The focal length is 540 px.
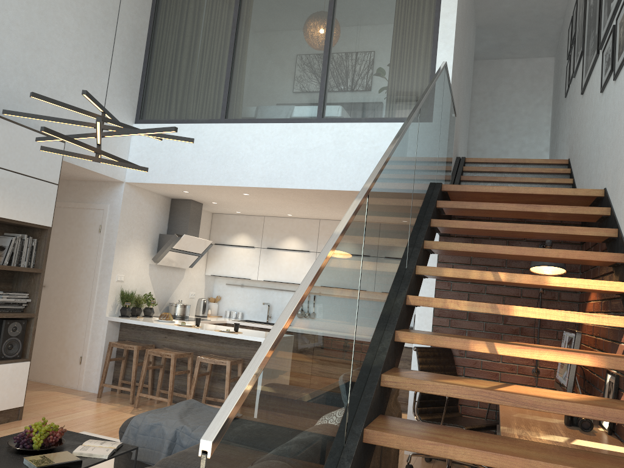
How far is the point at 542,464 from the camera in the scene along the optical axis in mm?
1819

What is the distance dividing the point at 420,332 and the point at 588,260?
1.15m

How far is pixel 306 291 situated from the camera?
1.43 metres

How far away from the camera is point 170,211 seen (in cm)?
715

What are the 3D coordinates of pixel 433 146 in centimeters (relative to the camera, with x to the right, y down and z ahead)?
(85, -61, 380)

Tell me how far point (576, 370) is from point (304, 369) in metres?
2.83

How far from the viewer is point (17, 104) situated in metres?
4.84

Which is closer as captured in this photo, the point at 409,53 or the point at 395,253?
the point at 395,253

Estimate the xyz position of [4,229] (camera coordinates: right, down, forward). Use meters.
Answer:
(-2.72, -0.04, 4.78)

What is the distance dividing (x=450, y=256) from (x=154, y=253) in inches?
150

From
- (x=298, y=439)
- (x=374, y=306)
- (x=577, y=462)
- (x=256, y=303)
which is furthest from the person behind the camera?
(x=256, y=303)

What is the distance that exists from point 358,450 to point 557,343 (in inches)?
129

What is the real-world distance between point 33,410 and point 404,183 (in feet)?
14.0

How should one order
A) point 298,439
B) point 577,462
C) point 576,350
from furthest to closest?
1. point 576,350
2. point 577,462
3. point 298,439

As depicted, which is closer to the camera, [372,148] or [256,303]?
[372,148]

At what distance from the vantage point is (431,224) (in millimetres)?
3548

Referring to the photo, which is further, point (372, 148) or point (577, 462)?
point (372, 148)

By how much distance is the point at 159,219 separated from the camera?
6.95 m

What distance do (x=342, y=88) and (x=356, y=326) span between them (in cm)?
406

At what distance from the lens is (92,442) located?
313 cm

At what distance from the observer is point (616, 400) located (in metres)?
2.22

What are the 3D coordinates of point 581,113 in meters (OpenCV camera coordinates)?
(2.60, -1.16, 5.23)

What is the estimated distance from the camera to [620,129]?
3.37m
